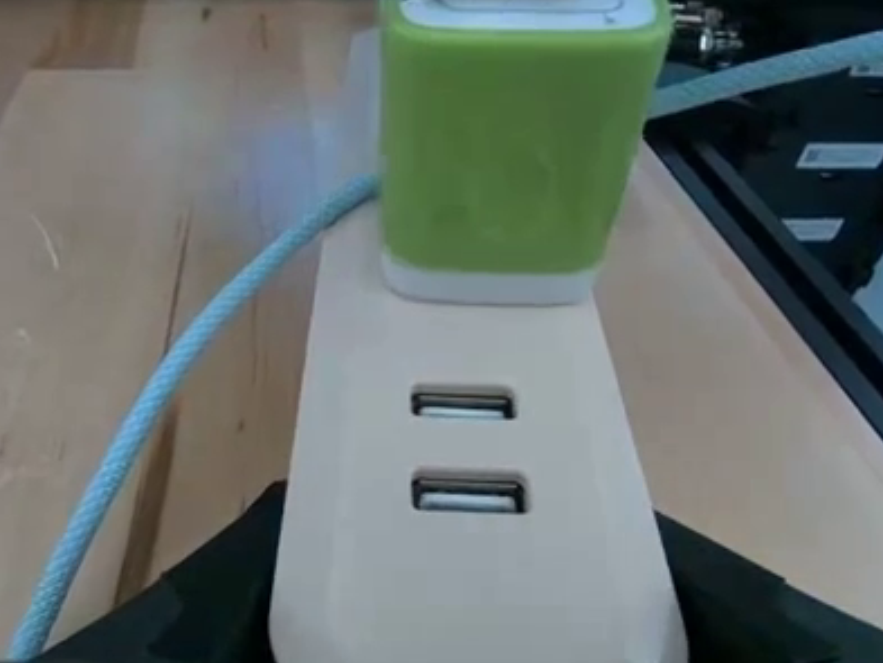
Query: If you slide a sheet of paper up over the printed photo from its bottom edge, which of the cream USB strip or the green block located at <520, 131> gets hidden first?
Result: The cream USB strip
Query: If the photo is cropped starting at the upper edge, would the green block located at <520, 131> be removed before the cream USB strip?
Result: Yes
